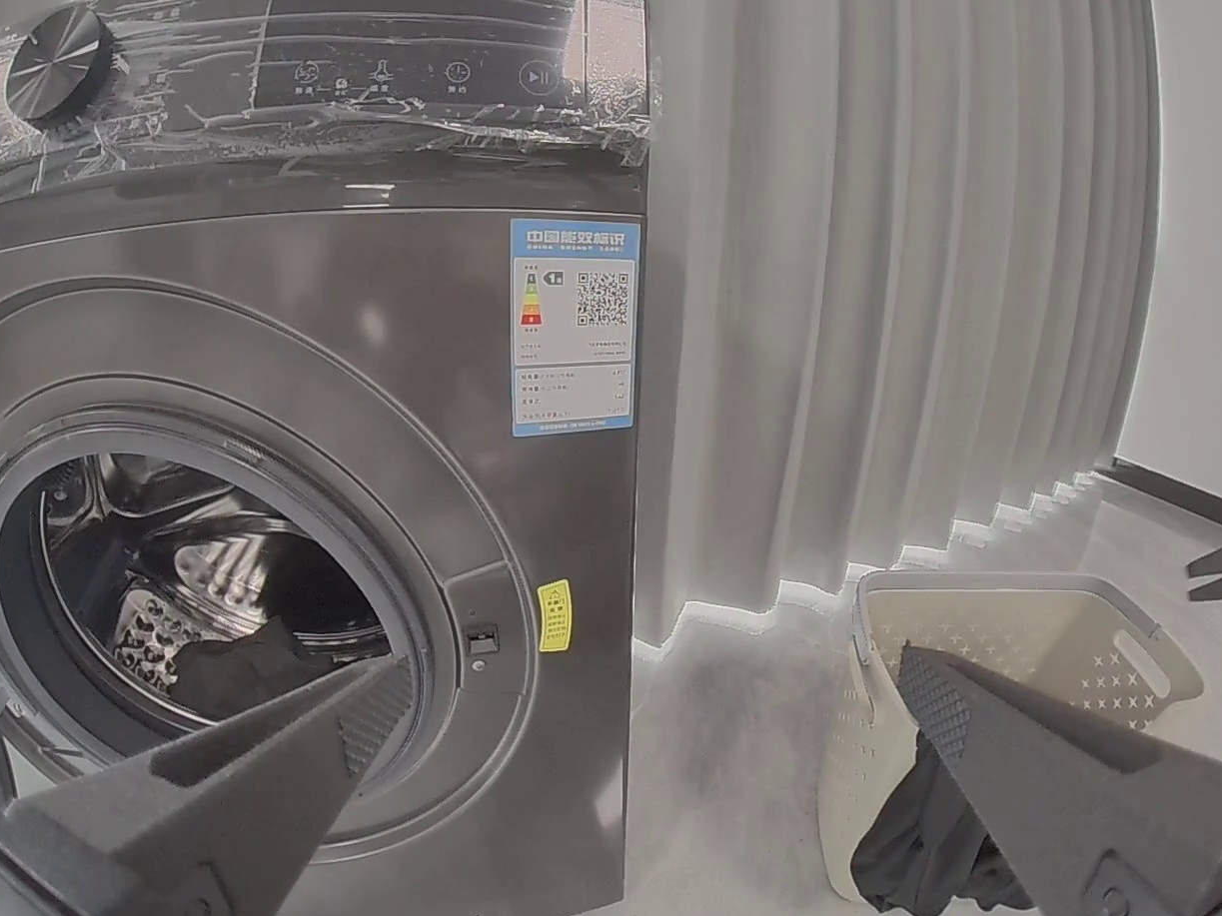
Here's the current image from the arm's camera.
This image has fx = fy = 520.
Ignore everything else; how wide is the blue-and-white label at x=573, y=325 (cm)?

Around 6.5 cm, I'd say.

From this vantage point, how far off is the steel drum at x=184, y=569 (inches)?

Around 18.6 in.

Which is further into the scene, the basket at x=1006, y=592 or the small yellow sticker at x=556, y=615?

Probably the basket.

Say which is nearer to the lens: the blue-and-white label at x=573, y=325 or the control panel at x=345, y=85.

Pretty sure it's the control panel.

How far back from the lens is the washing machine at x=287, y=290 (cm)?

I'd say 20.8 cm.

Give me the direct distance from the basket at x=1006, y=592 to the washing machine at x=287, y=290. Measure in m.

approx 0.772 m

